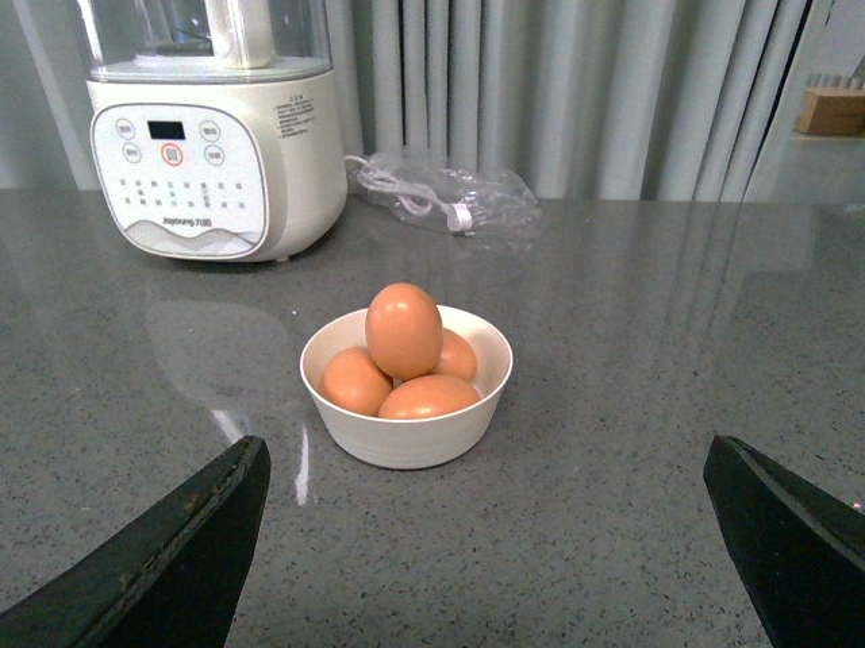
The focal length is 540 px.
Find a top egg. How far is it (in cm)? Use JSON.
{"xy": [403, 331], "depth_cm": 27.8}
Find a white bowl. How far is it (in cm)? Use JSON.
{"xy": [407, 438], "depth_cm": 26.2}
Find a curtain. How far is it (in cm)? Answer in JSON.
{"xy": [608, 95], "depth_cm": 66.1}
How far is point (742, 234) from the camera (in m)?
0.60
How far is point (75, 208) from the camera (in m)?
0.68
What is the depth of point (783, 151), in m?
0.68
